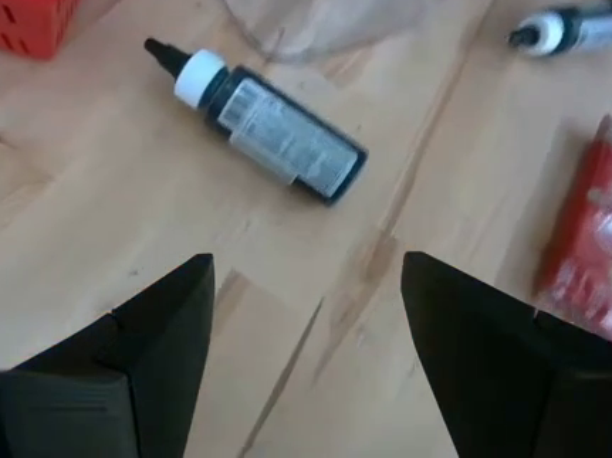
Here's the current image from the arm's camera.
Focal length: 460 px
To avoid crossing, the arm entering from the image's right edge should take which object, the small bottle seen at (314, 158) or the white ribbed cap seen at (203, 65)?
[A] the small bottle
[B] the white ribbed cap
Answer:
[A] the small bottle
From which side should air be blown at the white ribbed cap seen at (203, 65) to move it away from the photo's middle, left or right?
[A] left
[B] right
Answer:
[B] right
